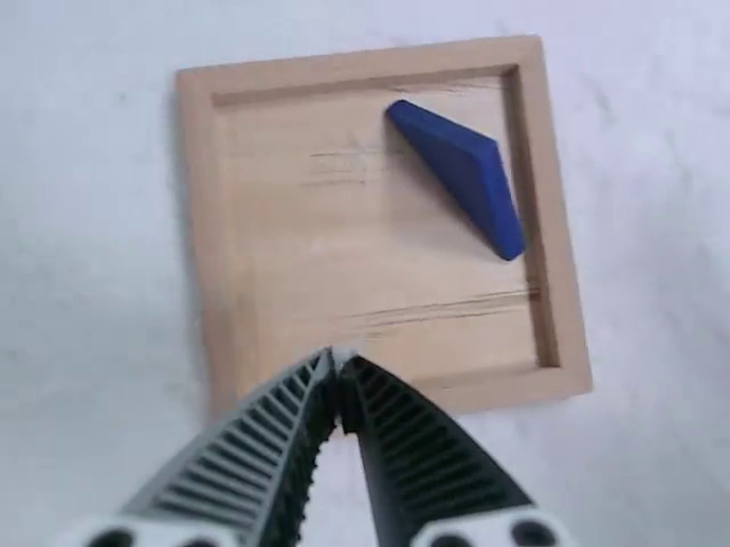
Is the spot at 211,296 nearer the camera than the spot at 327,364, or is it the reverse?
the spot at 327,364

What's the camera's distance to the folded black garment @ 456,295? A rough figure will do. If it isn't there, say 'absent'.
absent

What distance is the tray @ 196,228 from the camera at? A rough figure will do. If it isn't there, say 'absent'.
around 16 centimetres

